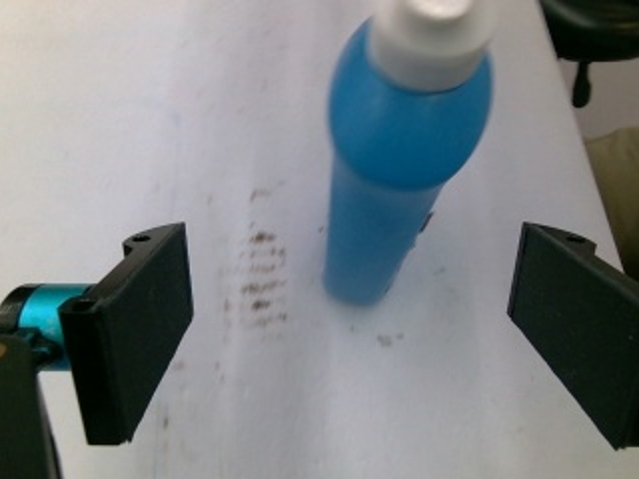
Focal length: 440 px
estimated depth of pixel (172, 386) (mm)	254
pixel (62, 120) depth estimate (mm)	322
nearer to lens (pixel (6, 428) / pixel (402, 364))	pixel (6, 428)
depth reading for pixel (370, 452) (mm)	243
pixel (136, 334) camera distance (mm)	78
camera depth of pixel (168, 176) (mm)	306
